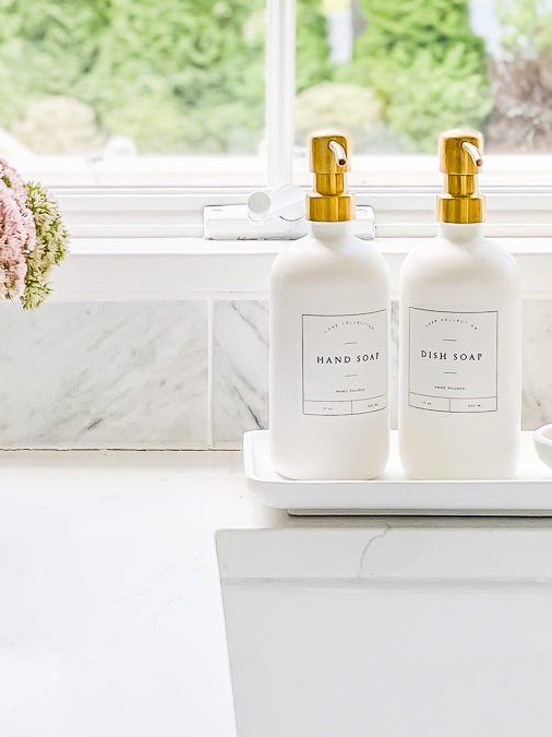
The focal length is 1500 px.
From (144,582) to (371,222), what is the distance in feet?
1.39

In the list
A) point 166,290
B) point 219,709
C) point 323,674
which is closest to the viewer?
point 219,709

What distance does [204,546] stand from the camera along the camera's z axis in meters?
1.05

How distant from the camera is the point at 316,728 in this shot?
40.8 inches

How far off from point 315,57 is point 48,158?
274 mm

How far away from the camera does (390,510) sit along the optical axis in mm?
1087

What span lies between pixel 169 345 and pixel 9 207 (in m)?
0.27

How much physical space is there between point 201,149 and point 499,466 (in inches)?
19.6

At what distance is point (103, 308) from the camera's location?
1.30 metres

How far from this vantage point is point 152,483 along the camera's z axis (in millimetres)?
1212

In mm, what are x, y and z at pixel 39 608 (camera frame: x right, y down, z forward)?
(-143, 145, 916)

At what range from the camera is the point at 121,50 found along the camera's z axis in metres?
1.44

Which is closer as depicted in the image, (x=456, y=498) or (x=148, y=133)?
(x=456, y=498)

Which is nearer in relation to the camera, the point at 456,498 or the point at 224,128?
the point at 456,498

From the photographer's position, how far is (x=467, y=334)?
1.06 metres

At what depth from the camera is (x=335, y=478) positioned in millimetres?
1099

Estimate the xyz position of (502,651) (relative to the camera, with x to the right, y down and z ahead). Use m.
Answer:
(0.16, 0.20, 1.06)

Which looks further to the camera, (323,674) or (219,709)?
(323,674)

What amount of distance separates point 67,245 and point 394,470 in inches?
12.5

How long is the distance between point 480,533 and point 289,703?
7.0 inches

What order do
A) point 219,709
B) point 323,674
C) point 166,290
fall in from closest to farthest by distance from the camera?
point 219,709 → point 323,674 → point 166,290

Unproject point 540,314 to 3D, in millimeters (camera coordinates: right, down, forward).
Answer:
(229, -47, 1303)

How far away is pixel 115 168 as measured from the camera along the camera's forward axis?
1.44 m
